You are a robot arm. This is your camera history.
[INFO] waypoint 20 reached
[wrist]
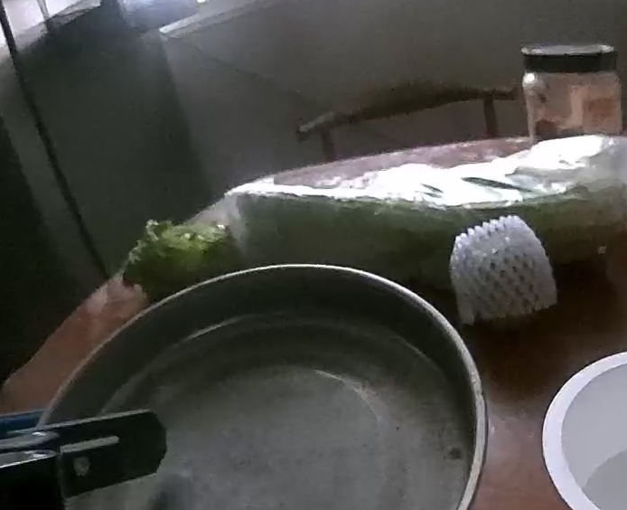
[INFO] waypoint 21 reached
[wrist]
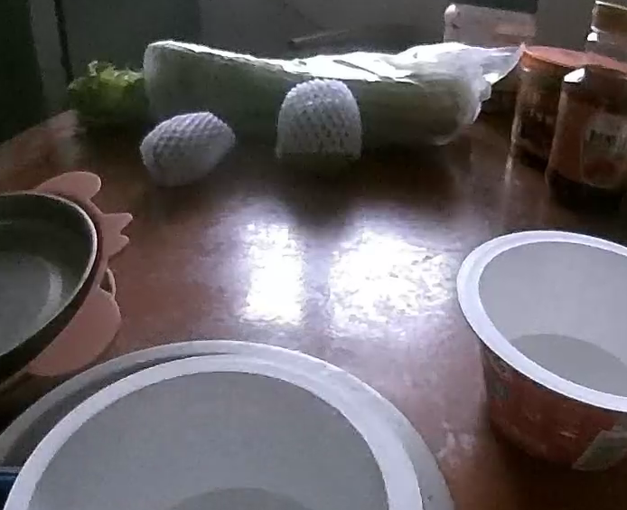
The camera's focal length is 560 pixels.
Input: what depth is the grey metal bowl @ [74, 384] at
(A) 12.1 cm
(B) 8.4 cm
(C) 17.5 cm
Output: (C)
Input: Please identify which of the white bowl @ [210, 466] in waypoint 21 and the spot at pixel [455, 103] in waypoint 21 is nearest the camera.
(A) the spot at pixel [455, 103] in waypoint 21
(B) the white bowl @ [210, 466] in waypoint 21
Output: (B)
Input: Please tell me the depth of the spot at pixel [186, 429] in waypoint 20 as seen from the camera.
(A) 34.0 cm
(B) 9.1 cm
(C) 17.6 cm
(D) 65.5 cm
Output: (C)
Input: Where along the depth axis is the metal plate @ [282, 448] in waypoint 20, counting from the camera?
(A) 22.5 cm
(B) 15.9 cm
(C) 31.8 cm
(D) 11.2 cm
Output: (B)
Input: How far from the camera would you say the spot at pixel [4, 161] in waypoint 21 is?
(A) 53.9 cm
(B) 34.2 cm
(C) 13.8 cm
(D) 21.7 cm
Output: (A)
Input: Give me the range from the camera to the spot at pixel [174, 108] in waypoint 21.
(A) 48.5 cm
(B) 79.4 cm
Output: (A)
